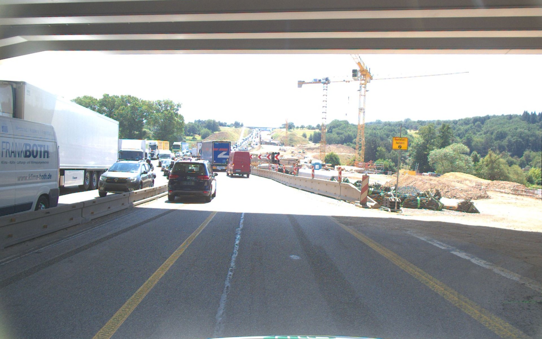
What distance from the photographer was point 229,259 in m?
7.59

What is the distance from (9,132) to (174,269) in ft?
17.8

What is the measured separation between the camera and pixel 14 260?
276 inches

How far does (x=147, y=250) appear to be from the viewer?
8.18 m

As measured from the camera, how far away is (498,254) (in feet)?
27.5

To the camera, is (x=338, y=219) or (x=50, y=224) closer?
(x=50, y=224)

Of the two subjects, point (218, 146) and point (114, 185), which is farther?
point (218, 146)

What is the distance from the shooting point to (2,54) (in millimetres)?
19435

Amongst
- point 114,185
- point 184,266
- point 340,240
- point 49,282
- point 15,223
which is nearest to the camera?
point 49,282

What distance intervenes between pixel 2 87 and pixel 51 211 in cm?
760

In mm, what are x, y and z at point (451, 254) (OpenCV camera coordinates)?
(3248, 1535, 8421)

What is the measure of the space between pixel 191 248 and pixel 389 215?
27.1ft

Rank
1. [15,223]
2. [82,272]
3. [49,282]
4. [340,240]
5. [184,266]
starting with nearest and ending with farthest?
[49,282], [82,272], [184,266], [15,223], [340,240]

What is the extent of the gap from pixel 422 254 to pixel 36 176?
8.80 m

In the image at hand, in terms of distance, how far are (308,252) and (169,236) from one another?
3.28 metres

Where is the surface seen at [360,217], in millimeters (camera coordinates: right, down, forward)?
(2612, 1504, 14074)

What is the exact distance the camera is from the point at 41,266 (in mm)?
6756

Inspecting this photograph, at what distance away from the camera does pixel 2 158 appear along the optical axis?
9.27 meters

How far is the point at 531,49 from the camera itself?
15056mm

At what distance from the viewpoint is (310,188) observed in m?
27.5

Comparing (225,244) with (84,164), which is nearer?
(225,244)

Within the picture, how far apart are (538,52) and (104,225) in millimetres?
14612

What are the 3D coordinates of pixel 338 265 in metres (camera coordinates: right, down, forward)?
(1.00, 1.48, 7.19)
